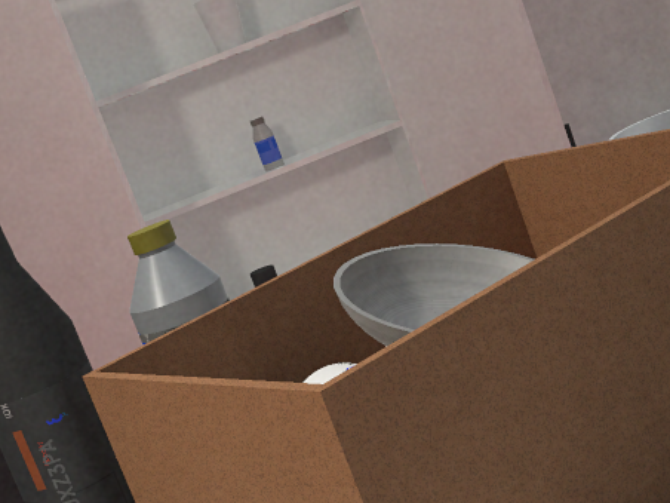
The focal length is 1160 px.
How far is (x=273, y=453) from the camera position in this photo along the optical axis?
16.74 inches

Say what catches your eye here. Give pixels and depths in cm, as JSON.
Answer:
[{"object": "bottle", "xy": [40, 402], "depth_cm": 57.4}]

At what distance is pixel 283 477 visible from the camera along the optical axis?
42.6 centimetres

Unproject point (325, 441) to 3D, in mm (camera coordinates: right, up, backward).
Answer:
(-3, -64, -393)

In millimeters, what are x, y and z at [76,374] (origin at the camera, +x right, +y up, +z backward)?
(-132, -63, -586)

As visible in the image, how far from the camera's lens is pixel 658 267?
1.582 feet

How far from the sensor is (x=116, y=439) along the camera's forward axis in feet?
1.78

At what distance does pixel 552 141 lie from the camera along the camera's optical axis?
2.13 m

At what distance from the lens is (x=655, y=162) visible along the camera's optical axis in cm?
62.0

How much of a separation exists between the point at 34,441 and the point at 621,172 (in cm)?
34.2

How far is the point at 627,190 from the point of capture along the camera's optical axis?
642 millimetres

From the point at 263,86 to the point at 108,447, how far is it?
203.0 centimetres

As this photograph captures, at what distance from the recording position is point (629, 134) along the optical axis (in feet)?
2.31
